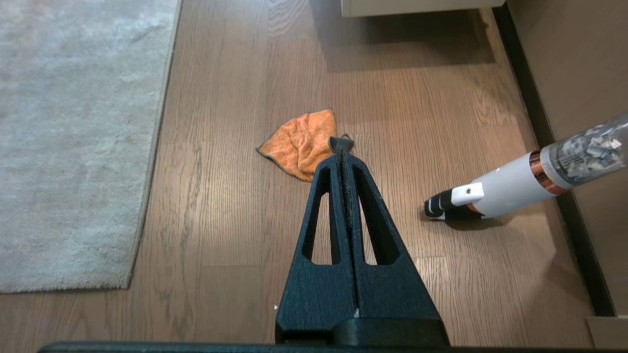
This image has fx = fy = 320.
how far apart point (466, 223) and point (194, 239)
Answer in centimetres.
57.9 centimetres.
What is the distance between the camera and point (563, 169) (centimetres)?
44.1 centimetres.
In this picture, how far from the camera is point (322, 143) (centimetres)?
70.3 centimetres.
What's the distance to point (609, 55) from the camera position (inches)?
21.2 inches.
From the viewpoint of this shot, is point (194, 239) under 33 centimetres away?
No.
